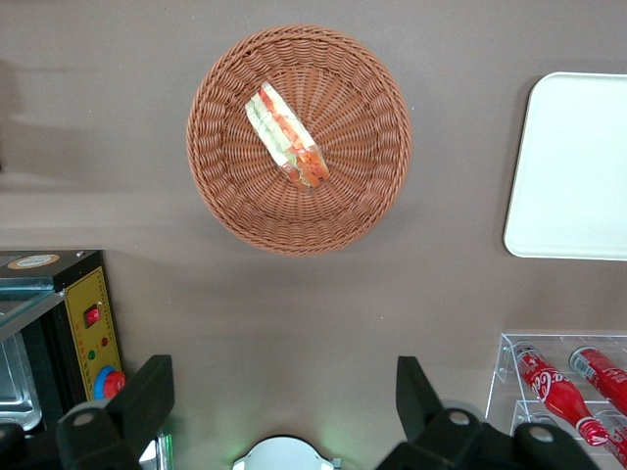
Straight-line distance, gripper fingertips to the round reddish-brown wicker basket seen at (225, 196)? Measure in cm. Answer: About 40.6 cm
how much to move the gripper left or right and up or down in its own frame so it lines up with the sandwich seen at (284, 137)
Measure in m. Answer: Left 0.022 m and up 0.123 m
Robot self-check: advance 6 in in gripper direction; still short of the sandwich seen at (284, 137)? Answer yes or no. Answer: Yes
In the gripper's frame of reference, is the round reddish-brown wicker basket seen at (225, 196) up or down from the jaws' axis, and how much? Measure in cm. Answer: Up 5.1 cm
